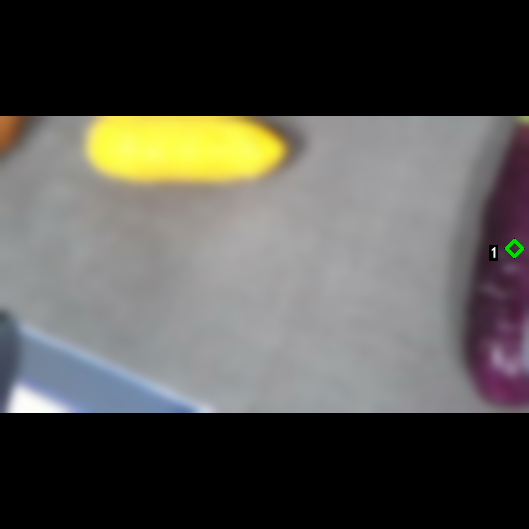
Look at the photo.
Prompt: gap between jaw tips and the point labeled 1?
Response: roughly 249mm

